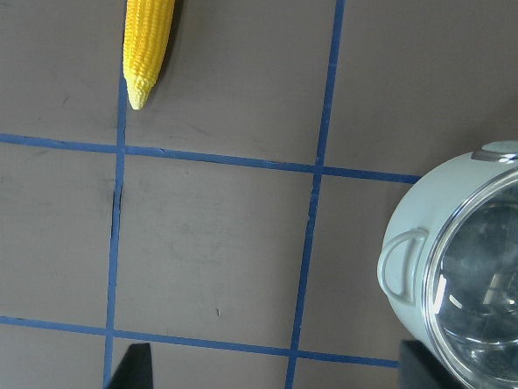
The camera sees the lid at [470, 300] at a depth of 45cm.
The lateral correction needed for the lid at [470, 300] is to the right.
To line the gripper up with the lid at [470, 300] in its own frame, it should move 24cm right and 8cm down.
